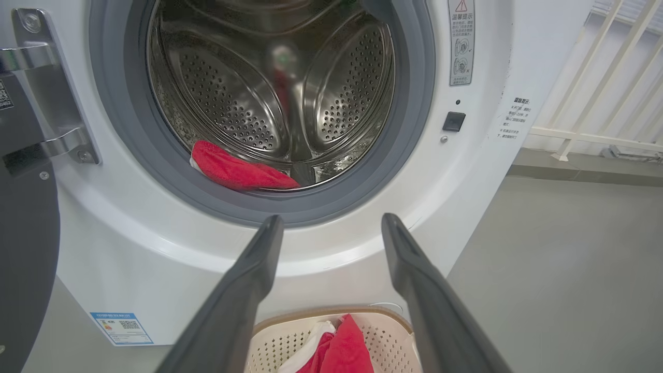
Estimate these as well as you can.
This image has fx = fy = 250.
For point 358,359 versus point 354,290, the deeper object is point 354,290.
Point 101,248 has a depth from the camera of 30.4 centimeters.
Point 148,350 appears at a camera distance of 45.0 centimeters.
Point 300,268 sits 38.4 centimeters from the camera.
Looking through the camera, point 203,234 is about 33.8 centimeters away.
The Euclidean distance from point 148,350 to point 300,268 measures 35.5 centimeters.
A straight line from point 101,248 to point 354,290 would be 36.5 centimeters long.
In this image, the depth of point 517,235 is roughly 86.0 centimeters.
